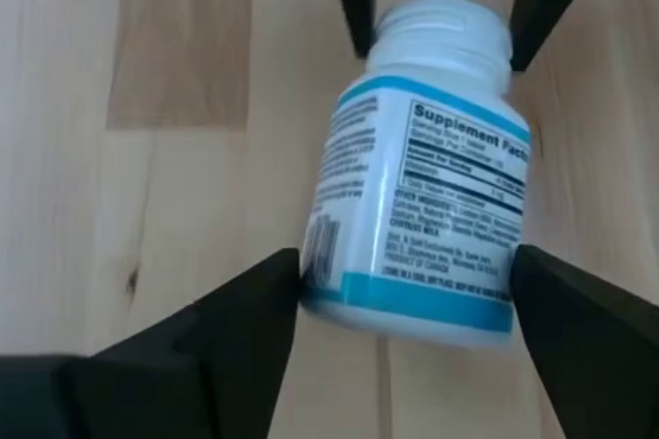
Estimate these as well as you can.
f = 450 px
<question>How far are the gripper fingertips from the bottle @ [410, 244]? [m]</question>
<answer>About 0.017 meters from the bottle @ [410, 244].</answer>
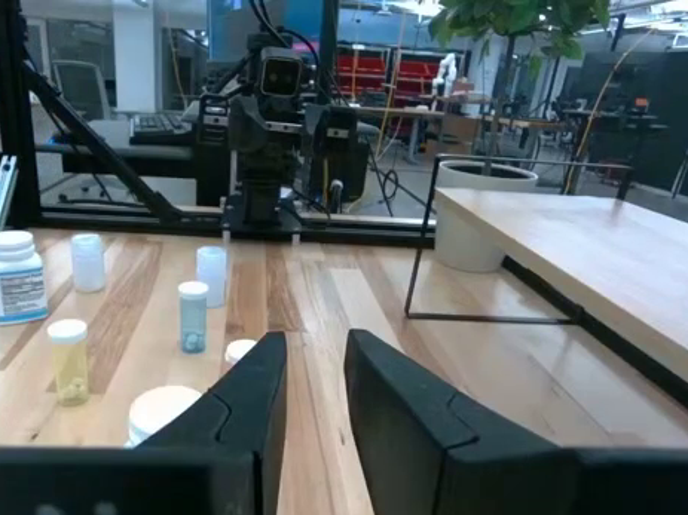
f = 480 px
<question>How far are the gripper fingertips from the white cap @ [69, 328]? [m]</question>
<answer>About 0.291 meters from the white cap @ [69, 328].</answer>
